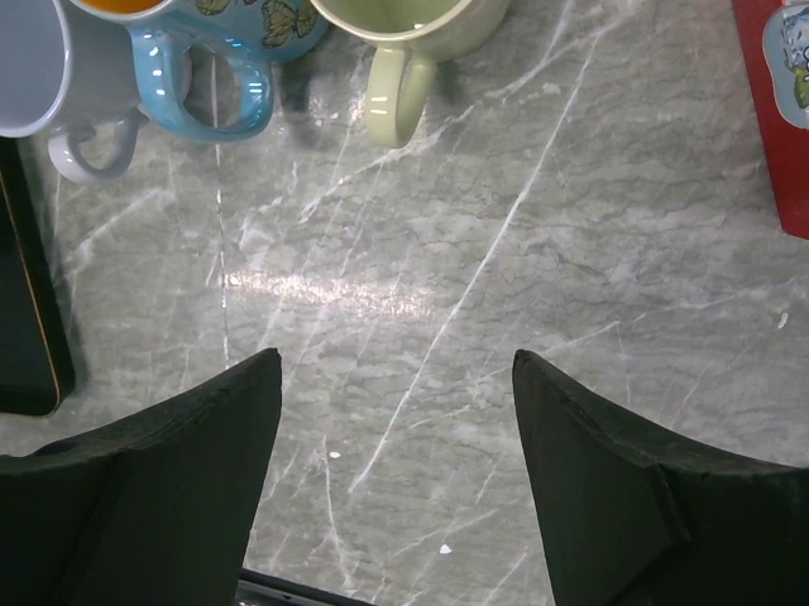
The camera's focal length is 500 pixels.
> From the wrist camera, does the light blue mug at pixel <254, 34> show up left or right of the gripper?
My answer: left.
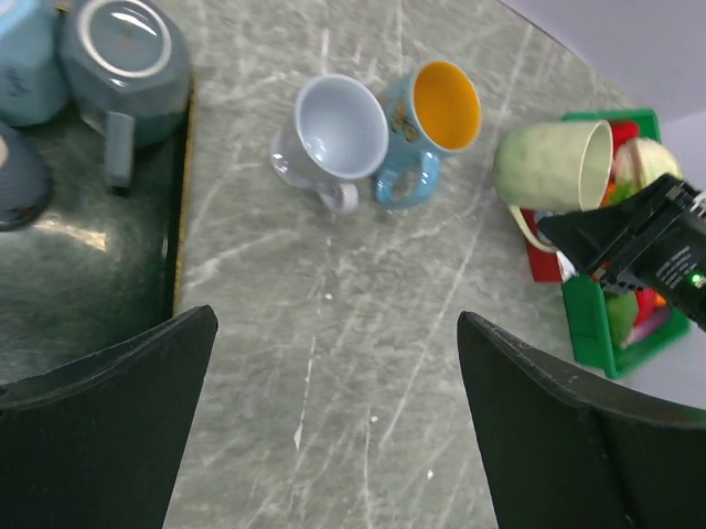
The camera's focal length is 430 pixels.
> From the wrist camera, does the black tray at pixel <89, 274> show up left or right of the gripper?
My answer: left.
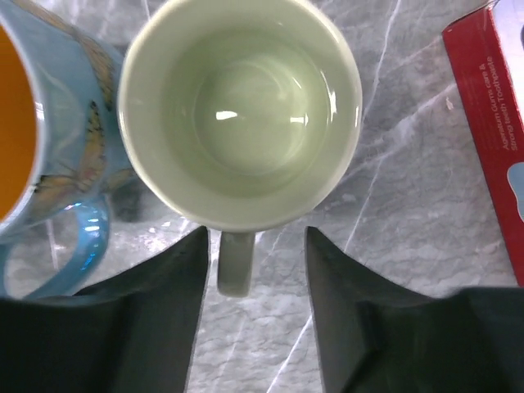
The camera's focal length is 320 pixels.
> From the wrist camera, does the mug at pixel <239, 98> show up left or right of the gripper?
My answer: left.
